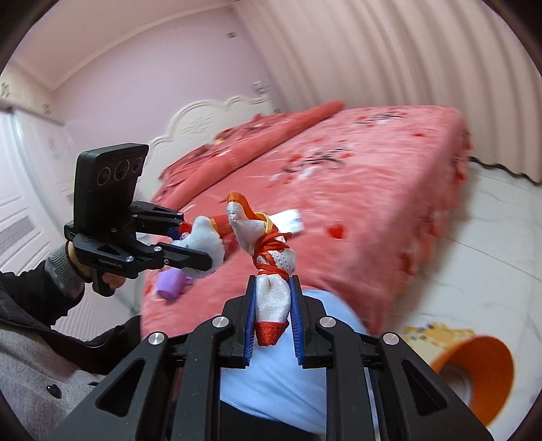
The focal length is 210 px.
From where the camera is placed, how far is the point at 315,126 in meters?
1.348

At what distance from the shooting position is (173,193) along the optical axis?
1.106 meters

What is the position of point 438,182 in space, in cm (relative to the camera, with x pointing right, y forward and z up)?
(58.1, 53.6, 16.5)

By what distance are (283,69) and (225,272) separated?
8.211ft

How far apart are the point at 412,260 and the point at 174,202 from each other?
114.9 centimetres

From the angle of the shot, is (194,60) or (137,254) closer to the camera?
(137,254)

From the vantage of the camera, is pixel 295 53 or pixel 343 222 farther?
pixel 295 53

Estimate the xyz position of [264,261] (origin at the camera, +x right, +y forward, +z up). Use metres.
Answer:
(-0.004, 0.131, -0.019)

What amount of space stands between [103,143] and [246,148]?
1736 mm

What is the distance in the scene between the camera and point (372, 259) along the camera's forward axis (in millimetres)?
401

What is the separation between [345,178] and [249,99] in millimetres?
2240

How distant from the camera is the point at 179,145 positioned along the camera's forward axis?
2.006 metres

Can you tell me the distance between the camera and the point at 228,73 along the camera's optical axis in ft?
6.452

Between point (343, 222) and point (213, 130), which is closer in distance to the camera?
point (343, 222)

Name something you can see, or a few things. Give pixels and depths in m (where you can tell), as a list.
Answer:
- bucket [480, 360]
- purple cup [170, 283]: 0.428 m
- pink bed [373, 203]: 0.434 m

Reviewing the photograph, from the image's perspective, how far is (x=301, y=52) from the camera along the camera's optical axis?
1.581 metres

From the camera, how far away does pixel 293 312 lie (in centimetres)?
9.5

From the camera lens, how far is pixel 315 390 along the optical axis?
0.591 ft
